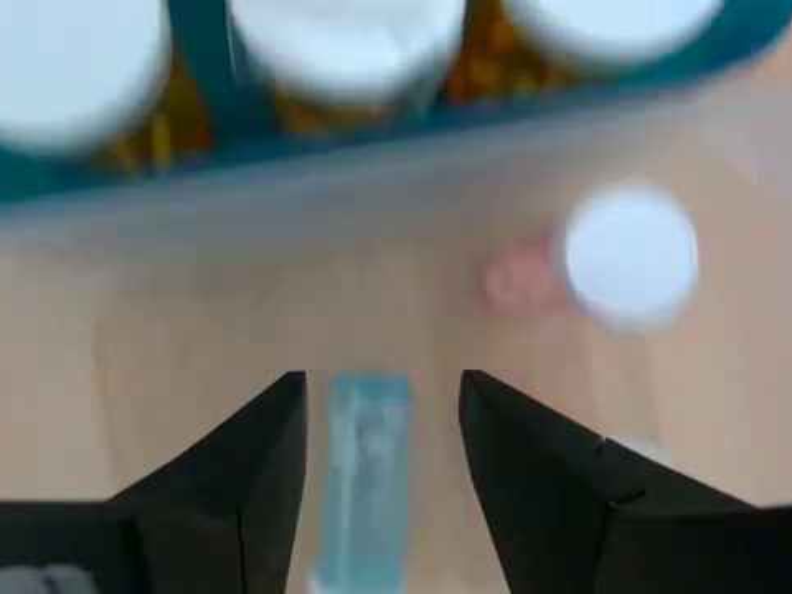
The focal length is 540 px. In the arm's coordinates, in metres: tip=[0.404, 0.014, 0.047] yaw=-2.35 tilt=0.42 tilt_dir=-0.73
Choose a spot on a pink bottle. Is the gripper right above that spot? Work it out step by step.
Pink bottle: pixel (627, 256)
Going straight down, the gripper lands at: (368, 369)
Offset right in the image ≈ 0.046 m
Offset up in the image ≈ 0.026 m
Image right, in the arm's axes = (cos(yaw), sin(yaw)) = (cos(-2.35), sin(-2.35)) = (-0.703, -0.711)
Image up, in the arm's axes = (-sin(yaw), cos(yaw)) = (0.711, -0.703)
Move = offset right × image right + offset up × image up = 0.046 × (-0.703, -0.711) + 0.026 × (0.711, -0.703) = (-0.014, -0.051) m
New position = tip + move = (0.404, 0.014) + (-0.014, -0.051) = (0.390, -0.037) m
Distance to move = √((-0.014)² + (-0.051)²) = 0.053 m
Lined up (within 0.02 m)? 0.053 ≥ 0.02, so no
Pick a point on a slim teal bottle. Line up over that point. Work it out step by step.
Slim teal bottle: pixel (368, 462)
Going straight down, the gripper lands at: (368, 369)
Offset right in the image ≈ 0.000 m
Offset up in the image ≈ -0.028 m
Image right, in the arm's axes = (cos(yaw), sin(yaw)) = (cos(-2.35), sin(-2.35)) = (-0.703, -0.711)
Image up, in the arm's axes = (-sin(yaw), cos(yaw)) = (0.711, -0.703)
Move = offset right × image right + offset up × image up = 0.000 × (-0.703, -0.711) + (-0.028) × (0.711, -0.703) = (-0.020, 0.020) m
New position = tip + move = (0.404, 0.014) + (-0.020, 0.020) = (0.384, 0.034) m
Distance to move = √((-0.020)² + 0.020²) = 0.028 m
Already lined up (within 0.02 m)? 0.028 ≥ 0.02, so no
